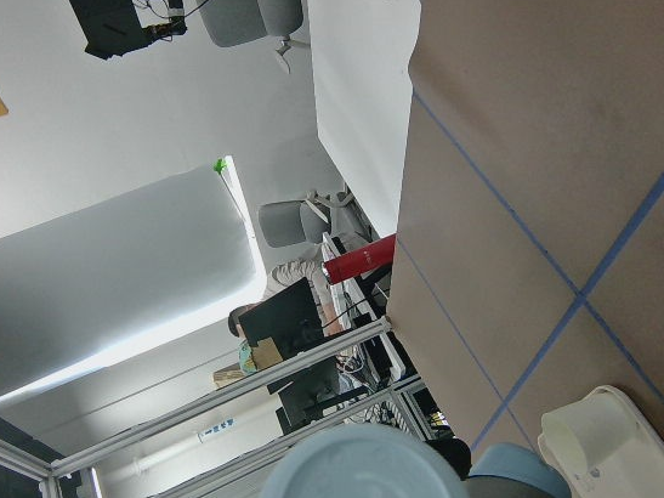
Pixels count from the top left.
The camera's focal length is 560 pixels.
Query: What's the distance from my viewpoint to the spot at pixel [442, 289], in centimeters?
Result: 107.1
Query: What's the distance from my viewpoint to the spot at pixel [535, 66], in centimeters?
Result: 57.8
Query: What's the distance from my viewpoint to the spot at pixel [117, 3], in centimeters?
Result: 118.3
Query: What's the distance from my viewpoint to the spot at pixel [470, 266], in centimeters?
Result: 91.3
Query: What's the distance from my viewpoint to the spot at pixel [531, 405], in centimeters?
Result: 90.1
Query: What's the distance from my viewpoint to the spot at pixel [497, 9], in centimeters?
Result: 60.1
